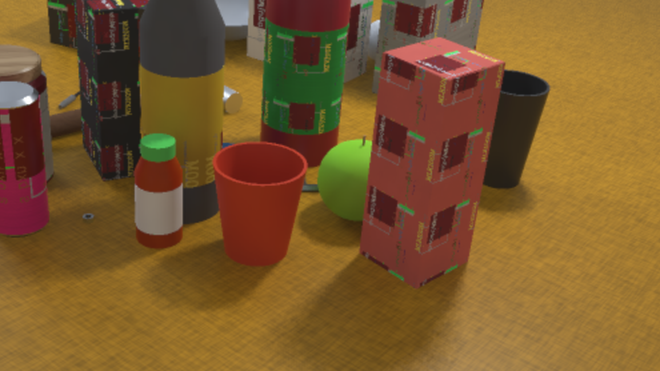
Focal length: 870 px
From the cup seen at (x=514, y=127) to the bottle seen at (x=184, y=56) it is 35cm.
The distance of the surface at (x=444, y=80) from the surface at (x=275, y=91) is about 28cm.
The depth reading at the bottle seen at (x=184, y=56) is 75cm.
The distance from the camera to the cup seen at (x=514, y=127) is 90cm.
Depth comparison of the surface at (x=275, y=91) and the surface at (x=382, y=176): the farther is the surface at (x=275, y=91).
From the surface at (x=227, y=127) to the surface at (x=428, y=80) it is 39cm.
